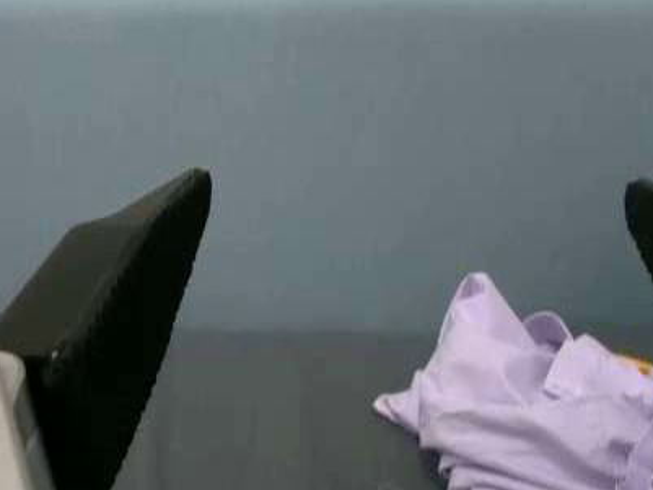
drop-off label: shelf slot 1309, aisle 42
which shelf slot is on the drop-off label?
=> slot 1309
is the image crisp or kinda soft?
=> It's a bit soft, with little fine detail.
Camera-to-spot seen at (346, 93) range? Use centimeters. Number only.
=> 70.5
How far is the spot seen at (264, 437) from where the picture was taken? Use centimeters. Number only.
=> 56.2
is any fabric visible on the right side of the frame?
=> Yes, there's fabric at the lower right.
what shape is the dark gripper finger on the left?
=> wedge, tapering to a blunt tip
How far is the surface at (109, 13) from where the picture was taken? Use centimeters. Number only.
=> 70.7
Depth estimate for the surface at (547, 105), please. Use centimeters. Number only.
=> 68.5
